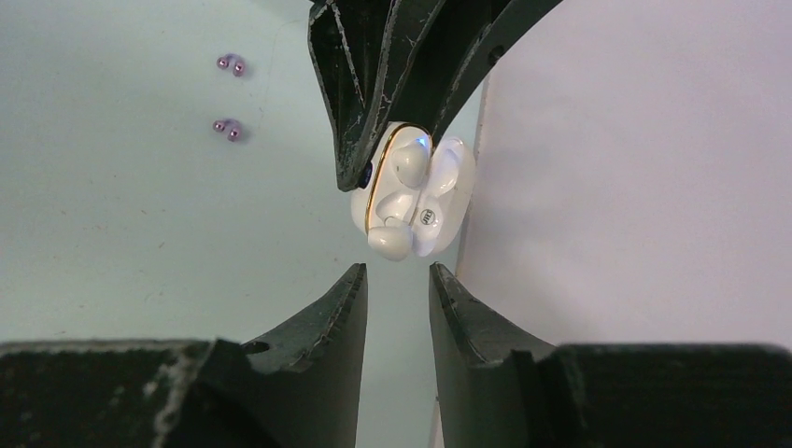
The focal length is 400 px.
Distance the end effector must still advance to draw level with the small white earbud at (408,158) in centimeters? Round it. Write numbers in words. Answer: Four centimetres
Is my end effector aligned on the small white earbud at (408,158) inside 3 centimetres? Answer yes or no. Answer: Yes
Is the gripper going to be short of the white charging case at (411,203) even after moving 5.3 centimetres in the direction it points? Answer yes or no. Answer: No
